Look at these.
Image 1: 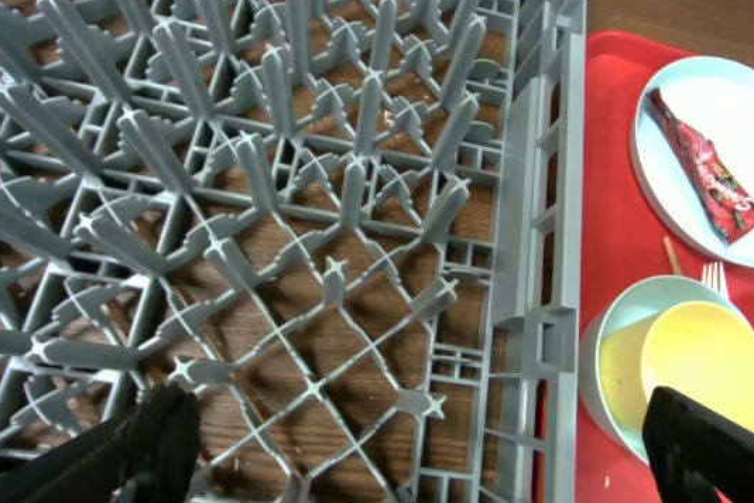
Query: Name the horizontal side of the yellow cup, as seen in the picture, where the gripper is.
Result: left
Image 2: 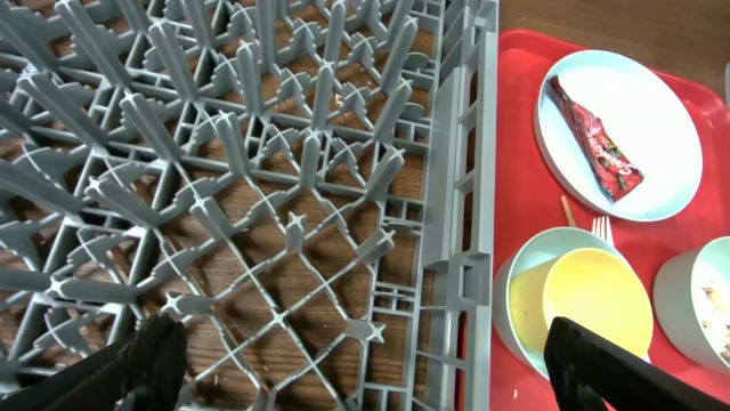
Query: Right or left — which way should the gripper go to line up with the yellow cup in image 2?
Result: right
